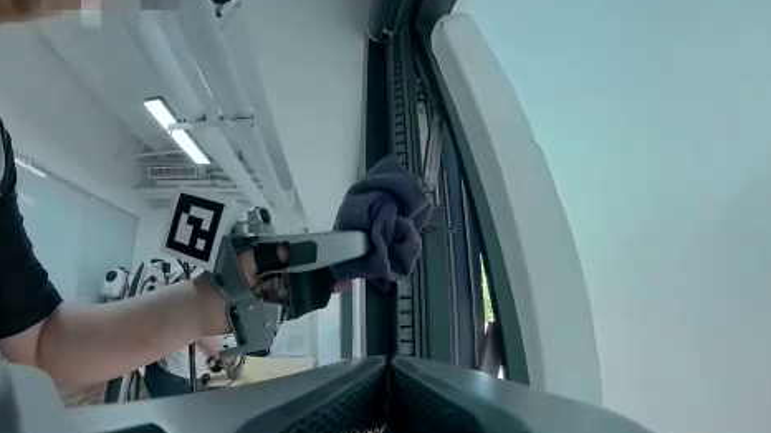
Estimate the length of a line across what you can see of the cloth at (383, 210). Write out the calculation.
Real size ≈ 11.1 cm
Edges: (367, 278), (396, 161)
Size in the image = √((396 - 367)² + (278 - 161)²) = 121 px
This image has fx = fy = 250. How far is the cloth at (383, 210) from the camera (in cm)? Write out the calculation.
Distance = focal length · real size / size in the image = 250 · 11.1 / 121 = 22.9 cm
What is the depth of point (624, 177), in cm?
15.0
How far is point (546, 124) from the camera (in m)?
0.214
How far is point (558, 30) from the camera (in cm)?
16.7
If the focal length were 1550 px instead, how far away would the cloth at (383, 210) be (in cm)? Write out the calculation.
Distance = focal length · real size / size in the image = 1550 · 11.1 / 121 = 142.2 cm
